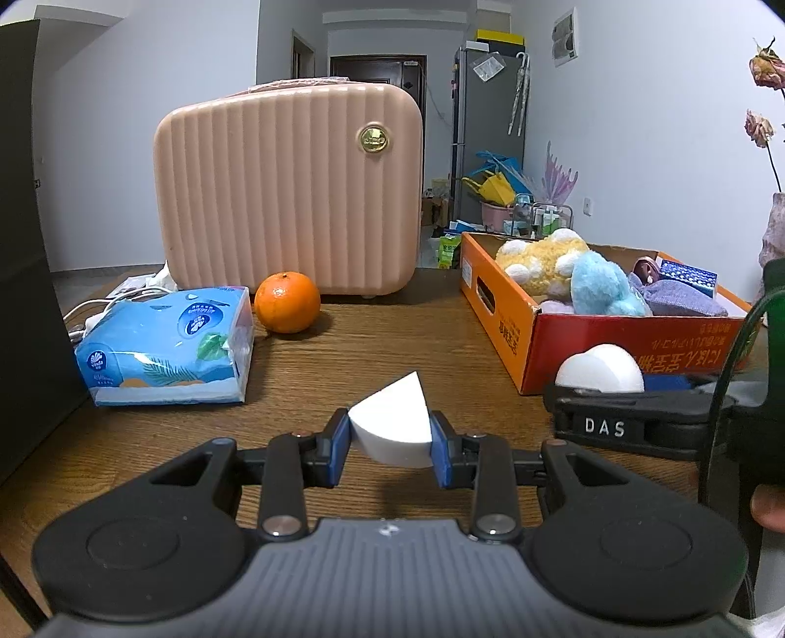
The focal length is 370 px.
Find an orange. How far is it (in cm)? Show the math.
Location: (287, 303)
Edges: (287, 271), (287, 333)
Size in pixels = 333 - 271 = 62 px
Real size ≈ 5.8 cm
Distance from the camera = focal length × real size / size in pixels = 370 × 5.8 / 62 = 34.6 cm
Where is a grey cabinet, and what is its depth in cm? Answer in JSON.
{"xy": [491, 122], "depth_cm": 245.0}
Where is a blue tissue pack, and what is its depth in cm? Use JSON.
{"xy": [170, 346], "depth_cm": 22.2}
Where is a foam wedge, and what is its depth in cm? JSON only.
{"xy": [391, 425], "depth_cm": 14.1}
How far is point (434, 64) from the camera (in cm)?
357.6
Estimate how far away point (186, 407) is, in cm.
24.0
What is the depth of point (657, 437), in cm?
12.8
